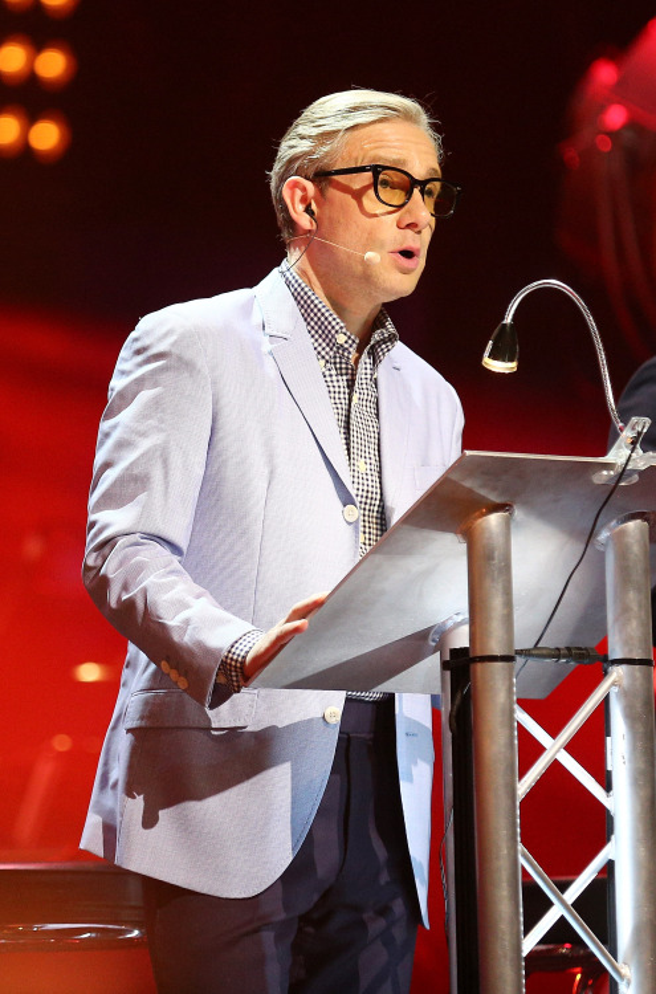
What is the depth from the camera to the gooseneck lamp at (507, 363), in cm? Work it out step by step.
Edges: (482, 356), (623, 425)
Physical span parallel to the image plane ~ 20.0 cm
Span in pixels = sqrt((623 - 482)**2 + (425 - 356)**2) = 157 px
Focal length ~ 4740 px
Distance = focal length * physical span / span in pixels = 4740 * 20.0 / 157 = 603.8 cm
